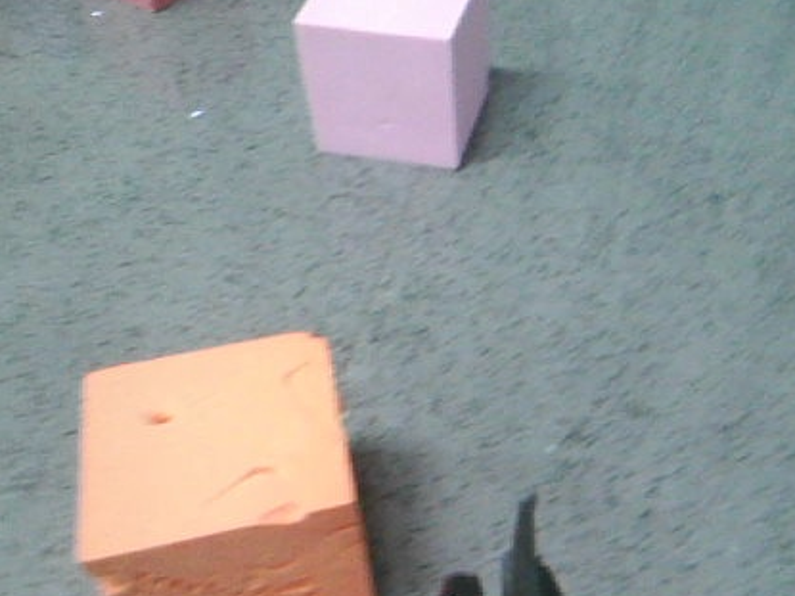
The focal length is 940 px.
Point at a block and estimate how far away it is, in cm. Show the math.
Position in the image: (217, 514)
Edges: (78, 527), (352, 476)
Apparent size = √((352 - 78)² + (527 - 476)²) = 279 px
True size ≈ 6.4 cm
Distance = focal length × true size / apparent size = 940 × 6.4 / 279 = 21.6 cm
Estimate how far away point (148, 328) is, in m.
0.345
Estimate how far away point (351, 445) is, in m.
0.309
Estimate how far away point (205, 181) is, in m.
0.399
